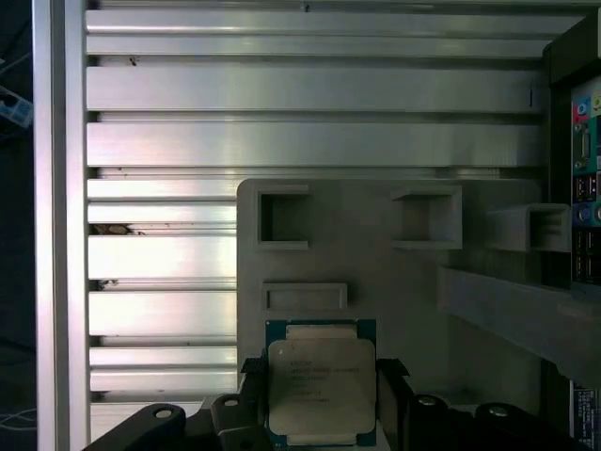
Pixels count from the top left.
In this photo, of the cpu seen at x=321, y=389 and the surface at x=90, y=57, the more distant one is the surface at x=90, y=57.
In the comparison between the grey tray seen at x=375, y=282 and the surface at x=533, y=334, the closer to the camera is the surface at x=533, y=334.
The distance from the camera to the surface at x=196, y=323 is 0.26 m.
